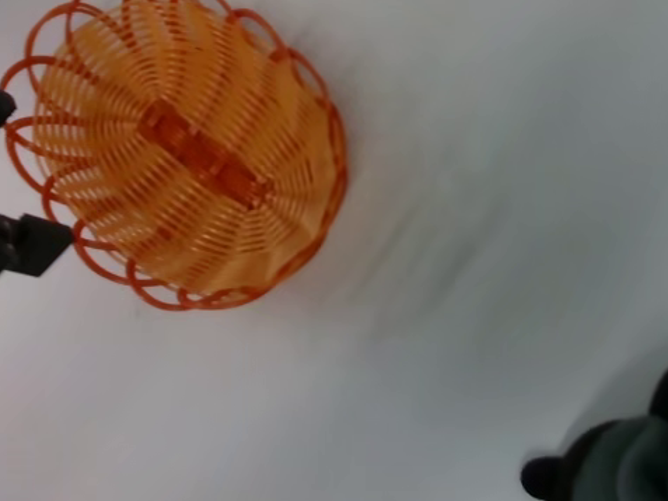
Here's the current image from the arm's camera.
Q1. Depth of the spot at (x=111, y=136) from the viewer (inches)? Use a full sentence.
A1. The spot at (x=111, y=136) is at a depth of 13.3 in.

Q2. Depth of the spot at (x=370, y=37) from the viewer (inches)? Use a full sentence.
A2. The spot at (x=370, y=37) is at a depth of 14.1 in.

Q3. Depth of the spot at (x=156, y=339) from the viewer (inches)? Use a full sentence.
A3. The spot at (x=156, y=339) is at a depth of 14.8 in.

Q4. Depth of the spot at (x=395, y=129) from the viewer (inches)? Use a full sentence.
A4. The spot at (x=395, y=129) is at a depth of 14.0 in.

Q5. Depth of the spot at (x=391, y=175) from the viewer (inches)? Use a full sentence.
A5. The spot at (x=391, y=175) is at a depth of 14.0 in.

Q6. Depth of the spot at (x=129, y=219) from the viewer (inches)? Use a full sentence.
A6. The spot at (x=129, y=219) is at a depth of 13.3 in.

